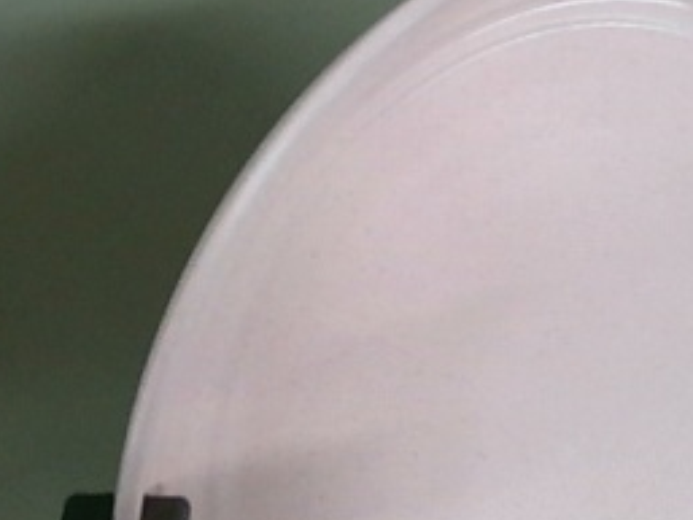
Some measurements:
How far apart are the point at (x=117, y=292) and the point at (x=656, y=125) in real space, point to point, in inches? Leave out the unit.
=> 9.6
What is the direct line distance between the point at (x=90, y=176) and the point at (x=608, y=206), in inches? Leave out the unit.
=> 8.8
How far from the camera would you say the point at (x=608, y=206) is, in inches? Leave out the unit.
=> 7.4
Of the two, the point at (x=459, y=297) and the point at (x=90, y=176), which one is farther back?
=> point at (x=90, y=176)
